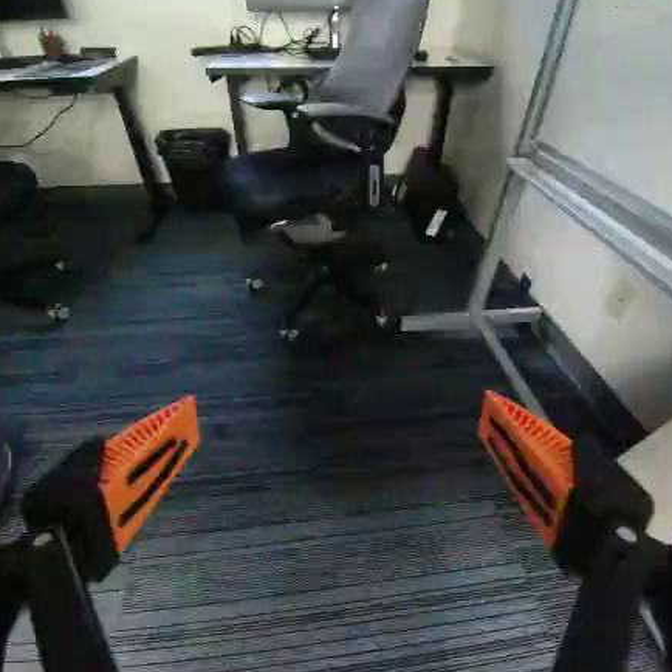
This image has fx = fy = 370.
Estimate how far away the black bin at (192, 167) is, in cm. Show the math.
Actual size ≈ 42.2 cm
Endpoints: (192, 129), (192, 208)
Size in the image = 208 - 129 = 79 px
Distance from the camera = focal length × actual size / size in the image = 370 × 42.2 / 79 = 197.6 cm
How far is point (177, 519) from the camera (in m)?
0.909
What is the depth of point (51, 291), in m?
1.574
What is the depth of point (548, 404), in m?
1.179
